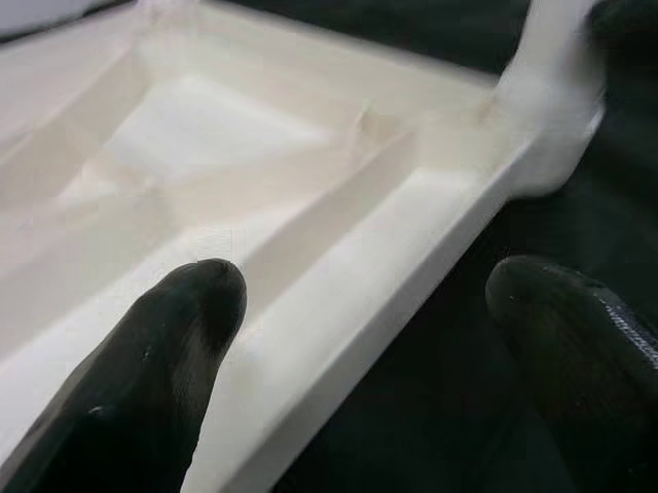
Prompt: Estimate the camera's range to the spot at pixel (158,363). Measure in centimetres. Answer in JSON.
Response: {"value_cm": 6.2}

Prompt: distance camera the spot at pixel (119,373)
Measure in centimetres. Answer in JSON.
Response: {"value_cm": 5.8}

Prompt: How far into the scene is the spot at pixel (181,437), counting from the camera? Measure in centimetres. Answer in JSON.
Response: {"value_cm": 6.8}

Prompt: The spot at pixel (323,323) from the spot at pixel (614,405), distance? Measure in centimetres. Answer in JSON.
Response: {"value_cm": 11.1}

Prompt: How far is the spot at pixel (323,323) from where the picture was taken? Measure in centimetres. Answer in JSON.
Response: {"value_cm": 16.4}

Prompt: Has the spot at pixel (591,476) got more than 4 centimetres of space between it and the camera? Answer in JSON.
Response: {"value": true}

